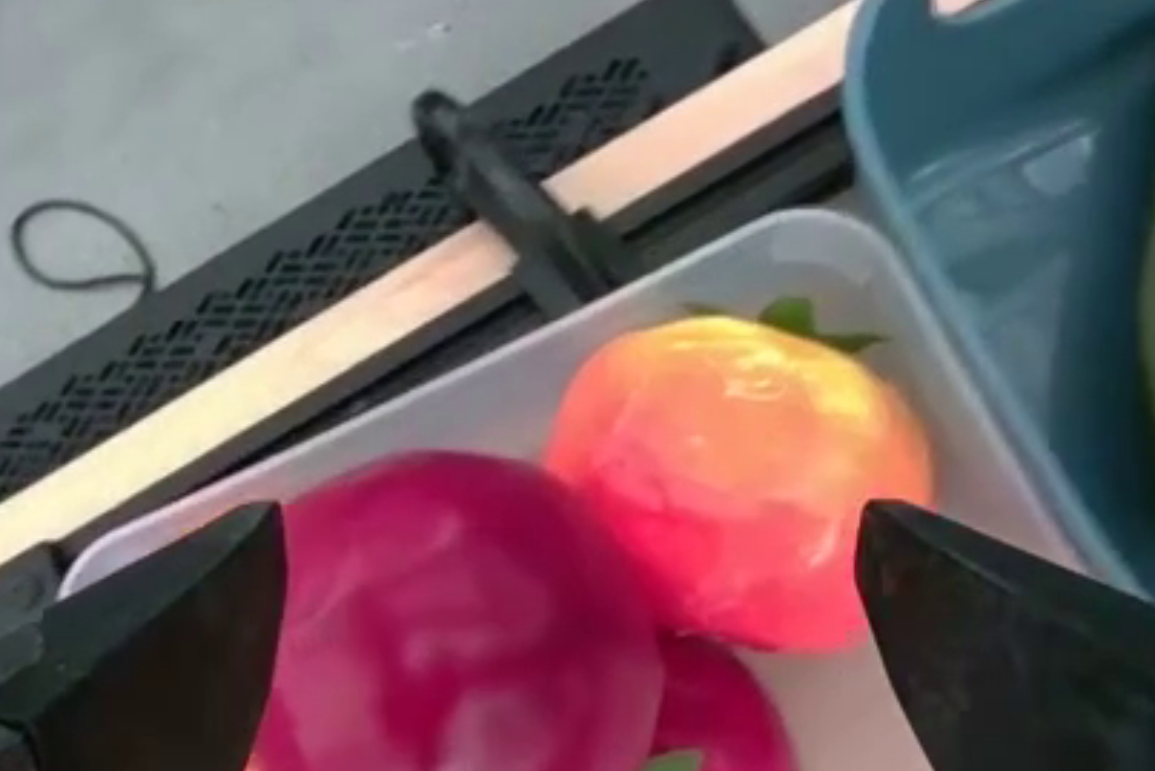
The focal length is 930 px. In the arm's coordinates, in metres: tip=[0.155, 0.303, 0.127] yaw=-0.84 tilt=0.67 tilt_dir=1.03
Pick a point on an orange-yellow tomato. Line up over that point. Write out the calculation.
Orange-yellow tomato: at (729, 437)
Going straight down, the gripper lands at: (604, 572)
Gap right in the image ≈ 0.020 m
Gap up in the image ≈ 0.025 m
Image right, in the arm's axes = (cos(yaw), sin(yaw)) = (cos(-0.84), sin(-0.84)) = (0.667, -0.745)
Image up, in the arm's axes = (-sin(yaw), cos(yaw)) = (0.745, 0.667)
Move = gap right · image right + gap up · image up = 0.020 · (0.667, -0.745) + 0.025 · (0.745, 0.667) = (0.032, 0.002) m
New position = tip + move = (0.155, 0.303) + (0.032, 0.002) = (0.187, 0.305) m
Distance to move = √(0.032² + 0.002²) = 0.032 m
Lined up to begin with (within 0.02 m)? 0.032 ≥ 0.02, so no
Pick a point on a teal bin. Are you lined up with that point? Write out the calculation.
Teal bin: at (1004, 107)
Going straight down, the gripper lands at: (604, 572)
Gap right in the image ≈ 0.091 m
Gap up in the image ≈ 0.114 m
Image right, in the arm's axes = (cos(yaw), sin(yaw)) = (cos(-0.84), sin(-0.84)) = (0.667, -0.745)
Image up, in the arm's axes = (-sin(yaw), cos(yaw)) = (0.745, 0.667)
Move = gap right · image right + gap up · image up = 0.091 · (0.667, -0.745) + 0.114 · (0.745, 0.667) = (0.146, 0.008) m
New position = tip + move = (0.155, 0.303) + (0.146, 0.008) = (0.301, 0.311) m
Distance to move = √(0.146² + 0.008²) = 0.146 m
Lined up (within 0.02 m)? 0.146 ≥ 0.02, so no
